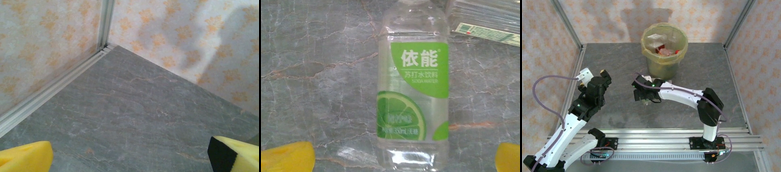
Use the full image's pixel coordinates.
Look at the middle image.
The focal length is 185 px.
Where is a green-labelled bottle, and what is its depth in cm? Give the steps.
Pixel: (414, 88)
Endpoints: (378, 70), (448, 70)
Span in the image = 448 − 378 = 70 px
True span ≈ 5.3 cm
Depth = focal length × true span / span in the image = 185 × 5.3 / 70 = 14.0 cm
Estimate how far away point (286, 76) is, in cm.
20.3
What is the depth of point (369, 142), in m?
0.19
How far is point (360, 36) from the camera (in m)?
0.20
